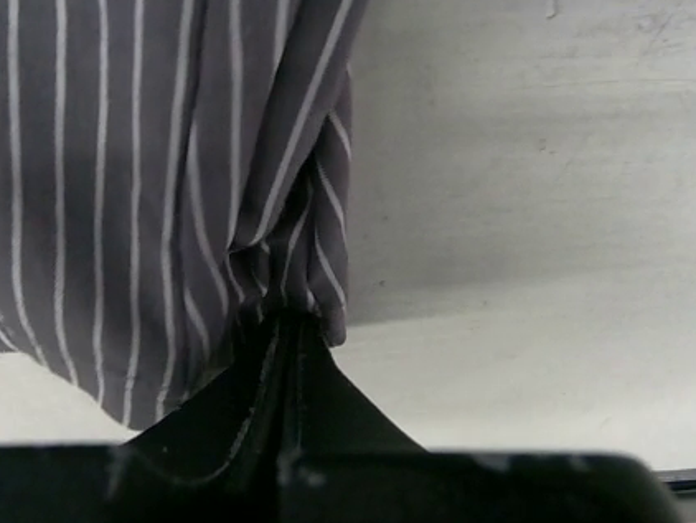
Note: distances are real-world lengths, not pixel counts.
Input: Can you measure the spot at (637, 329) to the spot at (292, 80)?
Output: It's about 0.108 metres.
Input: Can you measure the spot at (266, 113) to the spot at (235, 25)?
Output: It's about 0.016 metres.
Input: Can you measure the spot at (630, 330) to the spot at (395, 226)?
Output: It's about 0.070 metres.
